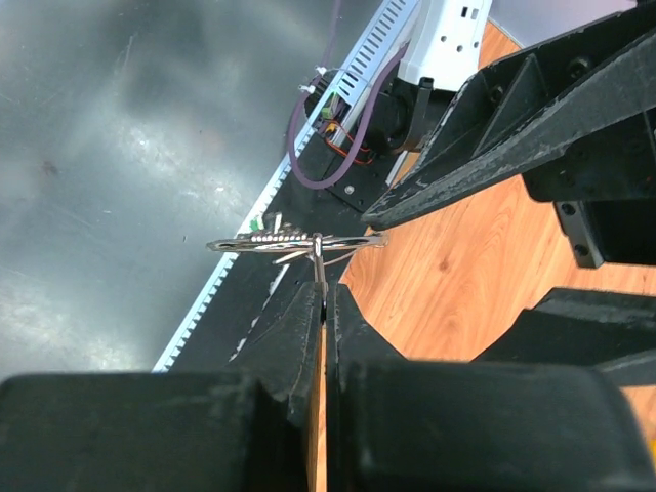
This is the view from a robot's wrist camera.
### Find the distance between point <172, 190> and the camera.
The depth is 18.6 in.

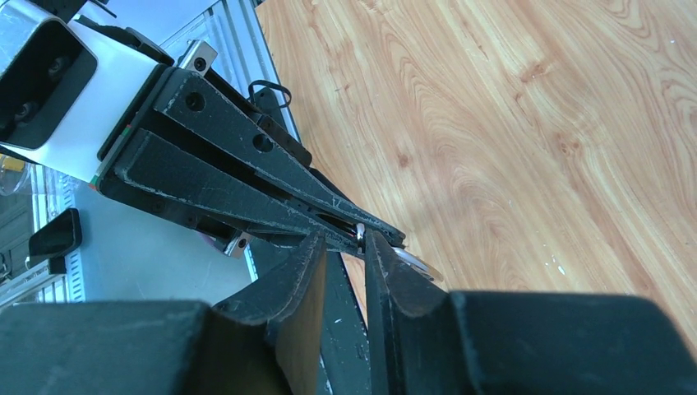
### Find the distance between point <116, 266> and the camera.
The depth is 22.8 in.

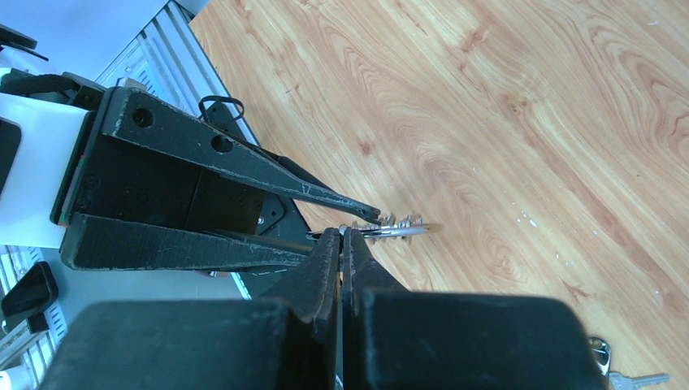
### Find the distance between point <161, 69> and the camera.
The depth is 21.7 in.

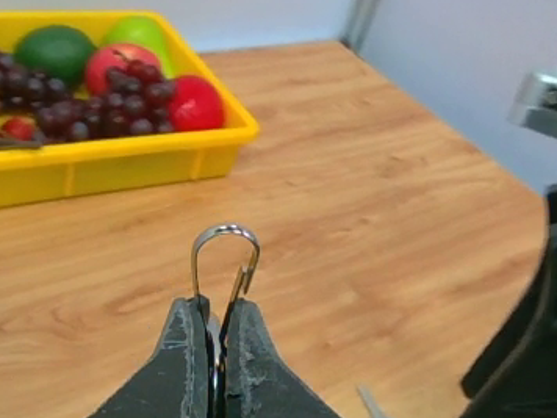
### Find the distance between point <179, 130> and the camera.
The depth is 24.8 in.

